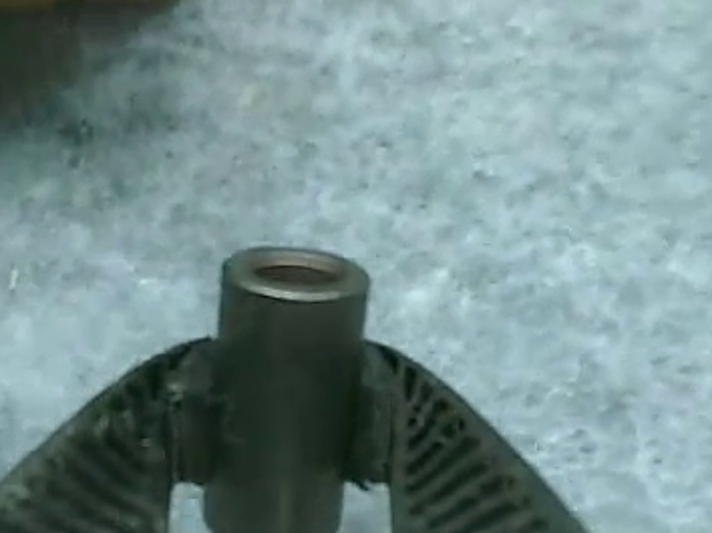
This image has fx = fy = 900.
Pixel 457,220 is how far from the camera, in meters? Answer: Approx. 0.158 m
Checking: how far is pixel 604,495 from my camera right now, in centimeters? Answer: Approx. 15.4 cm
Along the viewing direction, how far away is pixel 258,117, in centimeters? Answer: Approx. 16.0 cm
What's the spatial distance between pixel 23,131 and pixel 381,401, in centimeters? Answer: Approx. 8.8 cm
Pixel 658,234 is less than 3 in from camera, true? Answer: No
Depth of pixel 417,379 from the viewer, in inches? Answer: Approx. 4.7 in
